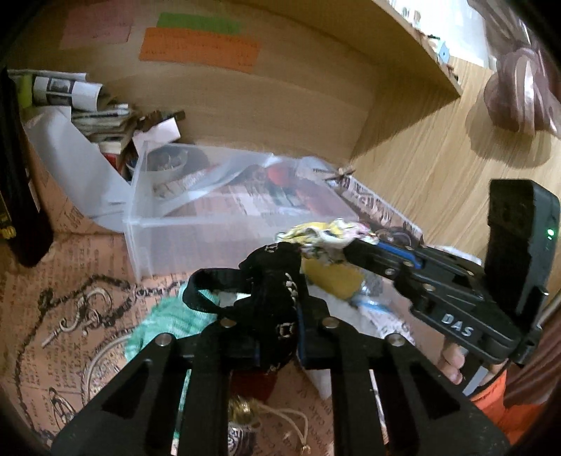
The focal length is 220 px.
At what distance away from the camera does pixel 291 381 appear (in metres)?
0.15

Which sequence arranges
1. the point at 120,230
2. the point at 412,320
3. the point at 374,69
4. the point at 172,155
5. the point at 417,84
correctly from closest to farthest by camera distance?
the point at 120,230, the point at 412,320, the point at 172,155, the point at 417,84, the point at 374,69

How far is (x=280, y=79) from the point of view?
346 millimetres

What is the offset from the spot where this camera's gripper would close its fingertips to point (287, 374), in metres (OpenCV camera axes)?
(0.006, 0.089, 0.020)

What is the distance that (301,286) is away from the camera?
4.14 inches

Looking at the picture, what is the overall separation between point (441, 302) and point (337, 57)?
0.48 metres

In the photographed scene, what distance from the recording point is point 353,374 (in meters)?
0.05

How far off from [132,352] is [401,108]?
1.928 ft

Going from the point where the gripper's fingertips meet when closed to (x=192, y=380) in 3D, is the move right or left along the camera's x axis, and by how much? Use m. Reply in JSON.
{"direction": "left", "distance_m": 0.026}

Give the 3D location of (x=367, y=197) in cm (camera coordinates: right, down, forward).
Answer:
(22.1, -7.4, 50.9)

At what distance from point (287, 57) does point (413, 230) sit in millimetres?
435

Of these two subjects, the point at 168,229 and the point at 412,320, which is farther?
the point at 412,320

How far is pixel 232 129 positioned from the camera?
0.38m

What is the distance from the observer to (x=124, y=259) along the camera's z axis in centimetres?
18.7

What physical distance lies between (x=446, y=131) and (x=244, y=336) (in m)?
0.47

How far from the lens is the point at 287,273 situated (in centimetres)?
10.8

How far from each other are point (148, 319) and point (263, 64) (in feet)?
1.36

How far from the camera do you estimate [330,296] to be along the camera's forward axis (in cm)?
19.4

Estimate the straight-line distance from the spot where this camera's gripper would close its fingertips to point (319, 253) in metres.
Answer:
0.03

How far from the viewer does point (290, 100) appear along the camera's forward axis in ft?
1.27

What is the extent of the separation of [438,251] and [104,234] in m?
0.35

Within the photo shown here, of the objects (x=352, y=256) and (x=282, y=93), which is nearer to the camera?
(x=352, y=256)

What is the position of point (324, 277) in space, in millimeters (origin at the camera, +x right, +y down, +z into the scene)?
(45, 52, 213)

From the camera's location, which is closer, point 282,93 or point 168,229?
point 168,229

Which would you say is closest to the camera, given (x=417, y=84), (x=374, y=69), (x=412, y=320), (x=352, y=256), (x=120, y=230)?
(x=352, y=256)

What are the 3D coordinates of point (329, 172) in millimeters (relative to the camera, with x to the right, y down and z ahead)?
(130, -143, 549)

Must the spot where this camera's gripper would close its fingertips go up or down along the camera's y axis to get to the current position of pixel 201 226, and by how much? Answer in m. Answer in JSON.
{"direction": "up", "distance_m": 0.035}
